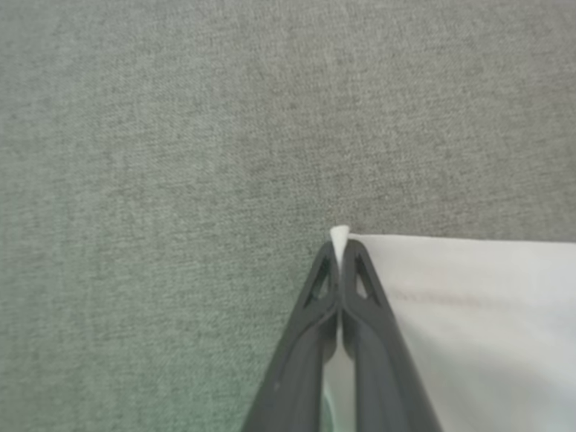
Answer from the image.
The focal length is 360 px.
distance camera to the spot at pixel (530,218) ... 9 centimeters.
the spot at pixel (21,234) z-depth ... 11 centimeters.
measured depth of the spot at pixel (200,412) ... 10 centimeters.
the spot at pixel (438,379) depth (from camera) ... 9 centimeters.
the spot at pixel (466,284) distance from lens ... 9 centimeters.
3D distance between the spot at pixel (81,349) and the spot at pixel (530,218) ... 13 centimeters.
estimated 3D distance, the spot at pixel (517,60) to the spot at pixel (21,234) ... 16 centimeters.
